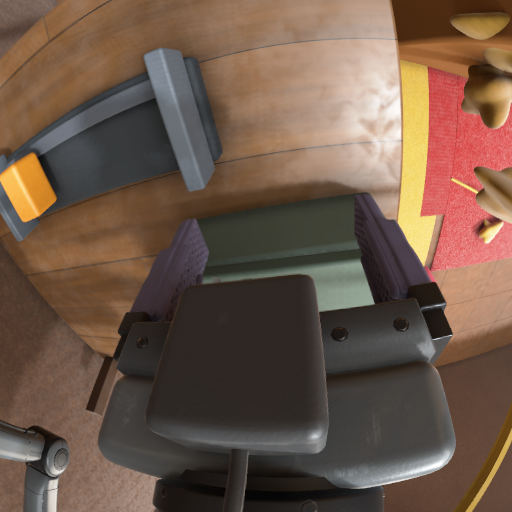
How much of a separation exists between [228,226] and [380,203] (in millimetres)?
230

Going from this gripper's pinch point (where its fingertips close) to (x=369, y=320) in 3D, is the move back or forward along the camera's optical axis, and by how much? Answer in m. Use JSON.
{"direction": "back", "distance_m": 0.090}

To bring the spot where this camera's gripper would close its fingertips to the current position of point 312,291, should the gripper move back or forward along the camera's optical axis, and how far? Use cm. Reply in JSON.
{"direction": "back", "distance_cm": 10.4}

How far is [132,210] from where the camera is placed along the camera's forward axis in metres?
0.40

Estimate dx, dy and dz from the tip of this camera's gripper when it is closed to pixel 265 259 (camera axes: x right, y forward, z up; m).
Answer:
(-0.002, 0.137, -0.023)

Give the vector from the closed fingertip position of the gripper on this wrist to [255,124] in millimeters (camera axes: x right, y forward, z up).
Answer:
(-13, 145, 147)

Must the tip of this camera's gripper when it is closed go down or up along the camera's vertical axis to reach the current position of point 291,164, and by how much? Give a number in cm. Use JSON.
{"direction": "up", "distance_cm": 10.4}

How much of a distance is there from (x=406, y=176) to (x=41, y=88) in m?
1.23

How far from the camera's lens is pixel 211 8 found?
8.03 inches

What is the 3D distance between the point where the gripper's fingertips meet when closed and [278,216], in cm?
19.7

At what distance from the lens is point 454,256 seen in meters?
1.22

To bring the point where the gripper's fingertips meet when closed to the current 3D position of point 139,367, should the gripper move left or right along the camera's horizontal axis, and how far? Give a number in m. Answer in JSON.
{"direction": "left", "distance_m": 0.048}

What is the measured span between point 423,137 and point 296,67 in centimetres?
91.8

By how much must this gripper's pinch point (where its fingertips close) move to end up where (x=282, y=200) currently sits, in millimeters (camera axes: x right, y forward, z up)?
(26, 214, 61)

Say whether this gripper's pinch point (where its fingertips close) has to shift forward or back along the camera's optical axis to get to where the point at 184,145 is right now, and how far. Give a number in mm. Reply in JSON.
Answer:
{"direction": "forward", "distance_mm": 86}

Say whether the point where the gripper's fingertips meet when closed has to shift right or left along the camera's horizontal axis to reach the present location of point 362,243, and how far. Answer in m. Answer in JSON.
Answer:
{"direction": "right", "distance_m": 0.047}

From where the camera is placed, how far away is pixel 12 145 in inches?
12.04

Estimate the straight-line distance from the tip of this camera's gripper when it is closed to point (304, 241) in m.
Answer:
0.14

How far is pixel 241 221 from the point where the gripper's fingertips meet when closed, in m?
0.21

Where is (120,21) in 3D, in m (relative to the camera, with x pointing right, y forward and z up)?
(-0.173, 0.205, 0.299)
